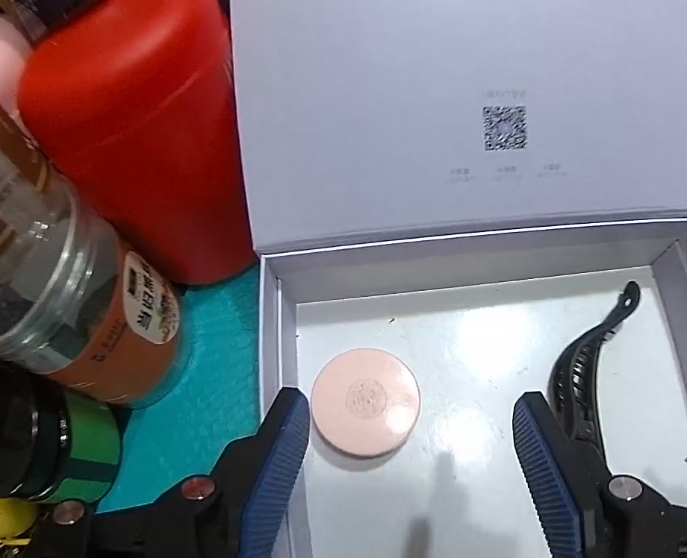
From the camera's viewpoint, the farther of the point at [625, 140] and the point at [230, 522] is the point at [625, 140].
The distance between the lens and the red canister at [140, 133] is 16 cm.
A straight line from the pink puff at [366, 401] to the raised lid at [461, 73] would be 15 cm long.
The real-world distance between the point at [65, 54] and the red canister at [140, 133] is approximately 5 cm.
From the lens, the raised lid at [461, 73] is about 17 cm away.
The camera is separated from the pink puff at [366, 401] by 20 cm.
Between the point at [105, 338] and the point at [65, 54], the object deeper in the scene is the point at [105, 338].
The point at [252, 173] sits 19 cm from the camera.
